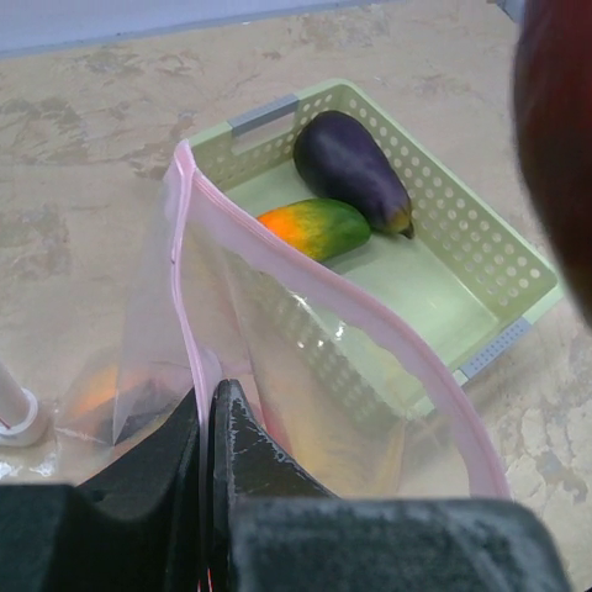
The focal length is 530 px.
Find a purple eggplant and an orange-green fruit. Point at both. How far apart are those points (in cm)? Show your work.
Purple eggplant: pixel (348, 175), depth ≈ 49.9 cm
Orange-green fruit: pixel (320, 225), depth ≈ 46.6 cm
Offset across the image ≈ 6.0 cm
Depth offset = 49.9 - 46.6 = 3.3 cm
Distance = sqrt(offset across the image^2 + depth offset^2) = sqrt(6.0^2 + 3.3^2) = 6.8 cm
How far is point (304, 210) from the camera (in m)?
0.471
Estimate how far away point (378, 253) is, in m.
0.526
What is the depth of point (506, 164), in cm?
62.4
